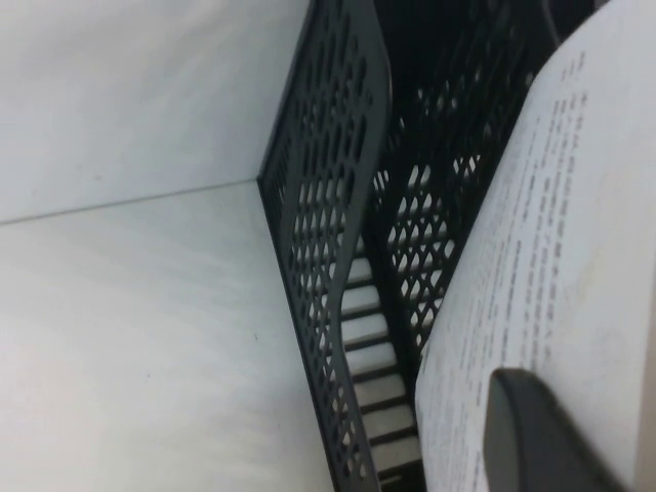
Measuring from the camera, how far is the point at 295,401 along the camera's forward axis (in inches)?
19.20

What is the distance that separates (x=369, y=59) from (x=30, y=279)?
321 millimetres

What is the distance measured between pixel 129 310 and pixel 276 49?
23.0 cm

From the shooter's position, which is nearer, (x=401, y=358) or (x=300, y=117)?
(x=300, y=117)

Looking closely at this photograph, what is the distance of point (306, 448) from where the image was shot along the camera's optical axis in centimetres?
47.7

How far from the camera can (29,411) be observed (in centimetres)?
44.0

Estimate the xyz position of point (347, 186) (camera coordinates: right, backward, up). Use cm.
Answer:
(1.3, -34.7, 3.8)

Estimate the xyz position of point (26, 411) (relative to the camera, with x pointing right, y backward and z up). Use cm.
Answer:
(-21.0, -44.0, -11.1)

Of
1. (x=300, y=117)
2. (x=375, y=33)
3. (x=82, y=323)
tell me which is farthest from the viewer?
(x=82, y=323)

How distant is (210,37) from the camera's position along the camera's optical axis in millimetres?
353

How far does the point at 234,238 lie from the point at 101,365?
0.473 ft

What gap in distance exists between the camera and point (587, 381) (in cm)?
9.5

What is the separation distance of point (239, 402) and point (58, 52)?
0.909ft

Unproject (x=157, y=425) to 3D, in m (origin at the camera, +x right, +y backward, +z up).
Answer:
(-0.123, -0.458, -0.126)

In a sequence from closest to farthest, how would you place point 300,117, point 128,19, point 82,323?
point 128,19 < point 300,117 < point 82,323

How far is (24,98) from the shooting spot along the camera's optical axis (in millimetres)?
349

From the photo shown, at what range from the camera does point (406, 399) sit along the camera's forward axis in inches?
19.04

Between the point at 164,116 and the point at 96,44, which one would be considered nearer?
the point at 96,44

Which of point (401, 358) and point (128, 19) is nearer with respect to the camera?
point (128, 19)

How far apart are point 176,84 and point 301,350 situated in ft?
0.744

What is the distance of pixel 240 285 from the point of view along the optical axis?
0.510 m

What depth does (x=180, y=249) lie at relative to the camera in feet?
1.666

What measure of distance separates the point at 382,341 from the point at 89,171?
0.834 ft
